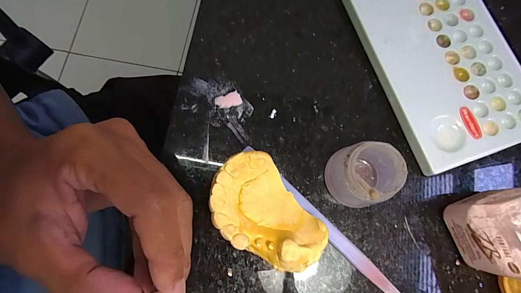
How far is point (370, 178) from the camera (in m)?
0.15
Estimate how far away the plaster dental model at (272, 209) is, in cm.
16.7
